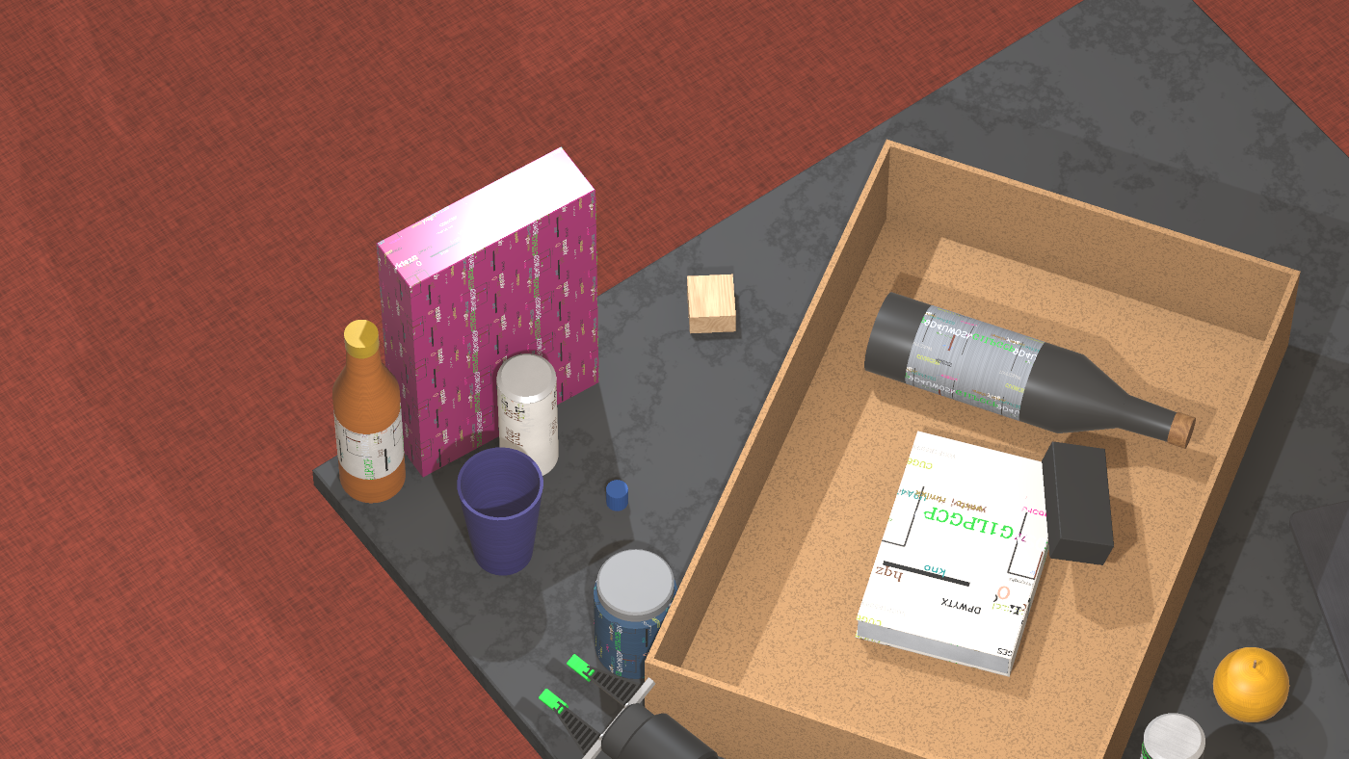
- Can you tell how far the box at (489, 302) is from the camera in feet? Digits only.
= 16.2
- How far into the scene is the can at (529, 408), counting from the camera in feet? Digits only.
= 16.4
- Could you estimate how far the point at (1099, 241) is from the camera in feet? Digits only.
= 16.9
- Find the depth of the cup at (501, 508). I need it in feet. Digits only.
= 16.5
- depth of the point at (322, 448)
I need it in feet. Digits only.
= 20.4
- what depth is the point at (404, 427) at
I need it in feet. Digits only.
= 16.6
